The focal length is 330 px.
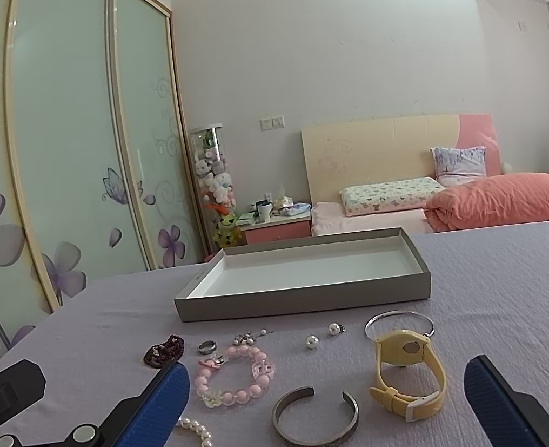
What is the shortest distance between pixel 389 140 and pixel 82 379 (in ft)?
7.584

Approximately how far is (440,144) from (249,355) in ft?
7.654

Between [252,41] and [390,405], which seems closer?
[390,405]

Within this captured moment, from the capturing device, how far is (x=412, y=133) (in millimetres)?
2198

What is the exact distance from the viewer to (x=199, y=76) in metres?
2.378

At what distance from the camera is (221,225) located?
2.371 metres

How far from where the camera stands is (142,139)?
1874 mm

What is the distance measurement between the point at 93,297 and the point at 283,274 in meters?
0.409

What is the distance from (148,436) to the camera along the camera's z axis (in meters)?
0.075

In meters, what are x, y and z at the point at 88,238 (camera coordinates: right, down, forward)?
(-0.846, 0.043, 1.344)

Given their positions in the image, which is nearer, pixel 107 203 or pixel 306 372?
pixel 306 372

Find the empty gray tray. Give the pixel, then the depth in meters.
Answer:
[301, 301], 0.381 meters

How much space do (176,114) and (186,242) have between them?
0.970 m

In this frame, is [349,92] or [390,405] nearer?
[390,405]

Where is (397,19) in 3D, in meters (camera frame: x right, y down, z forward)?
(0.847, -1.590, 2.076)

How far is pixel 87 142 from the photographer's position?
1397 millimetres

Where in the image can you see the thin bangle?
(400, 323)

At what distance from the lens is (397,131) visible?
221.5 cm

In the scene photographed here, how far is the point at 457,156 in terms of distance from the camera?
2.058m

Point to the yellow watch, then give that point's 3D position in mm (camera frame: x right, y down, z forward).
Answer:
[407,372], at (110, 124, 244)

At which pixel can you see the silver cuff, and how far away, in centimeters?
[316,420], 21.7 centimeters
